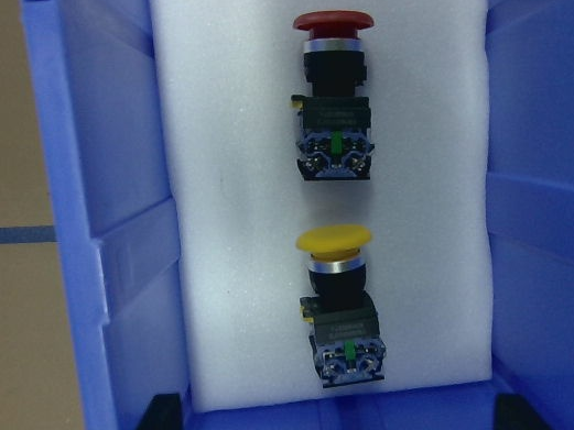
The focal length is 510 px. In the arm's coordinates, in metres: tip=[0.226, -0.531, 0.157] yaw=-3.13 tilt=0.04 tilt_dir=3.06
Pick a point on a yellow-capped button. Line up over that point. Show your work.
Yellow-capped button: pixel (337, 241)
Where the gripper would land: (320, 314)
Gap right in the picture ≈ 0.009 m
Gap up in the picture ≈ 0.036 m
Picture right, in the arm's axes = (cos(yaw), sin(yaw)) = (cos(-3.13), sin(-3.13)) = (-1.000, -0.012)
Picture up, in the arm's axes = (-sin(yaw), cos(yaw)) = (0.012, -1.000)
Move = gap right · picture right + gap up · picture up = 0.009 · (-1.000, -0.012) + 0.036 · (0.012, -1.000) = (-0.009, -0.036) m
New position = tip + move = (0.226, -0.531) + (-0.009, -0.036) = (0.217, -0.567) m
Distance to move = √((-0.009)² + (-0.036)²) = 0.037 m
Lined up to begin with (within 0.02 m)? 0.037 ≥ 0.02, so no
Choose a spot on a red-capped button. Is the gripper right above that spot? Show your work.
Red-capped button: pixel (333, 23)
Where the gripper would land: (320, 314)
Gap right in the picture ≈ 0.009 m
Gap up in the picture ≈ 0.137 m
Picture right, in the arm's axes = (cos(yaw), sin(yaw)) = (cos(-3.13), sin(-3.13)) = (-1.000, -0.012)
Picture up, in the arm's axes = (-sin(yaw), cos(yaw)) = (0.012, -1.000)
Move = gap right · picture right + gap up · picture up = 0.009 · (-1.000, -0.012) + 0.137 · (0.012, -1.000) = (-0.007, -0.137) m
New position = tip + move = (0.226, -0.531) + (-0.007, -0.137) = (0.219, -0.668) m
Distance to move = √((-0.007)² + (-0.137)²) = 0.137 m
Lined up (within 0.02 m)? 0.137 ≥ 0.02, so no
